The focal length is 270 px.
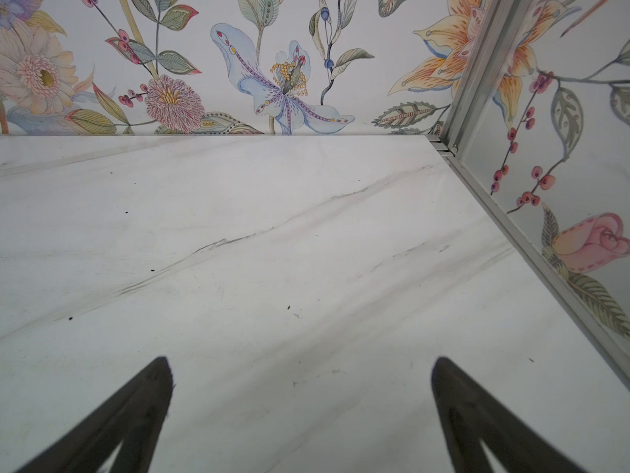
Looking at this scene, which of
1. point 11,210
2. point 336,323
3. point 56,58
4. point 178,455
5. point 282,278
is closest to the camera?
point 178,455

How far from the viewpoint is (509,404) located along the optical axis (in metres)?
0.180

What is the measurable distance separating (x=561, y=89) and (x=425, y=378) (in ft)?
1.110

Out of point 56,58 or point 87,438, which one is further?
point 56,58

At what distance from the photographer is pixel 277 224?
276 millimetres

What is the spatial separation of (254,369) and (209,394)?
3.0 cm

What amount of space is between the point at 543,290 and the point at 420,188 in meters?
0.151

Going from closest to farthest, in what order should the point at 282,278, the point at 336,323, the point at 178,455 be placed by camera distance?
the point at 178,455, the point at 336,323, the point at 282,278

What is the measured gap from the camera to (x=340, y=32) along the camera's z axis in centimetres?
36.3

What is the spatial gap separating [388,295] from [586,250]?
0.748ft

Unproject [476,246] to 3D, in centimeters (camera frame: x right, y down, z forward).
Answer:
(15.8, 0.9, 27.1)

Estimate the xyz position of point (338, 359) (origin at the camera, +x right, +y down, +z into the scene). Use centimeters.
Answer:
(1.5, 8.0, 19.0)

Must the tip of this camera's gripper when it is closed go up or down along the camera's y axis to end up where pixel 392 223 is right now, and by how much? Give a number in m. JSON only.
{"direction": "up", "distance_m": 0.060}

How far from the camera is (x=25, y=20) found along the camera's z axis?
31.5 centimetres

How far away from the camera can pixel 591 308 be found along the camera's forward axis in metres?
0.288

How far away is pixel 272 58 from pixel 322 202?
231mm

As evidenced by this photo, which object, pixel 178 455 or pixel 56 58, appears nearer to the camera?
pixel 178 455

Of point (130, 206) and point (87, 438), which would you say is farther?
point (130, 206)

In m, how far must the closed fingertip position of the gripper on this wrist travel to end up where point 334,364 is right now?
0.099

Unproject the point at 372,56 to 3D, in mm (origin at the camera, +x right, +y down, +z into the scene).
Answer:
(84, -251, 387)

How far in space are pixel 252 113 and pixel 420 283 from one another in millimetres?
355

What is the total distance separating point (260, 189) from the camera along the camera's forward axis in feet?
1.030

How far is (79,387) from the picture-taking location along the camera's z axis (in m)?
0.165

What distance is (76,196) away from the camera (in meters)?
0.286

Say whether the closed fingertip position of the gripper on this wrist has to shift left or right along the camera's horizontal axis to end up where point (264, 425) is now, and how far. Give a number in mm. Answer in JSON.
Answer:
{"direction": "left", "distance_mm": 24}

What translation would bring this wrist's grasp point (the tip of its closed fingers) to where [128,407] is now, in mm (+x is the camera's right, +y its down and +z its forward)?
(-45, -2, -25)

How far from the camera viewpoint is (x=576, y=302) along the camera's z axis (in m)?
0.290
